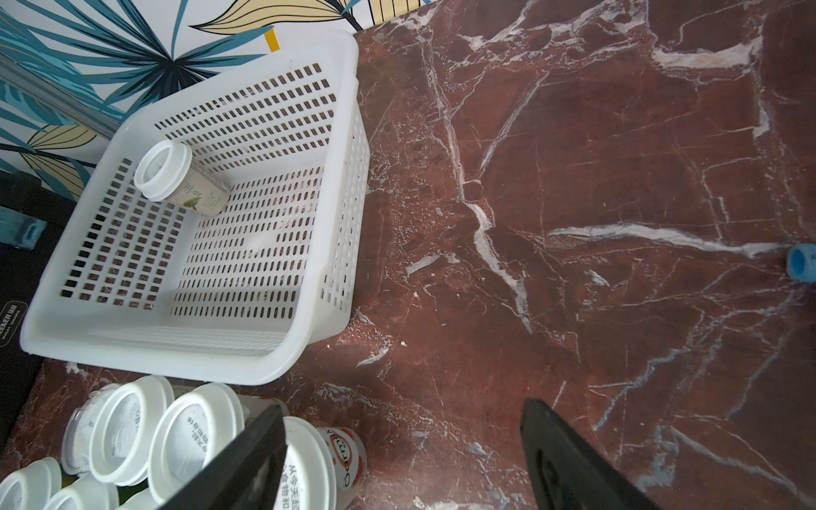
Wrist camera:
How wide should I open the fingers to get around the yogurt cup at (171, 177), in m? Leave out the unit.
0.064
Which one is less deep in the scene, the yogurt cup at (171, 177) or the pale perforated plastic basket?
yogurt cup
